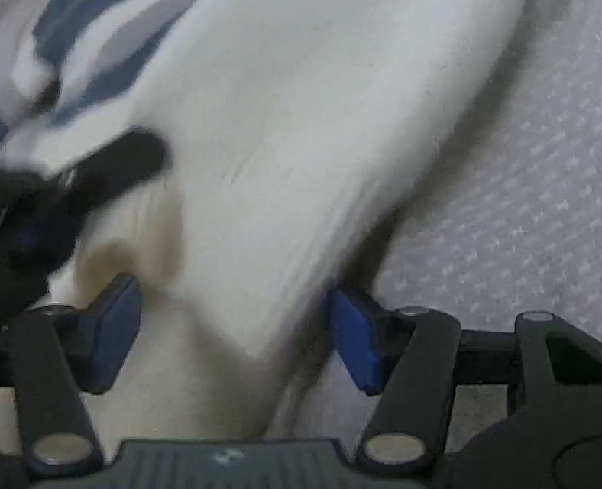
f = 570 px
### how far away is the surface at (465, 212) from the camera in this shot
Maybe 0.164 metres.

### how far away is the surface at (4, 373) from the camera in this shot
Maybe 0.084 metres.

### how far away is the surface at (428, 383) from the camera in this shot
Maybe 0.077 metres.

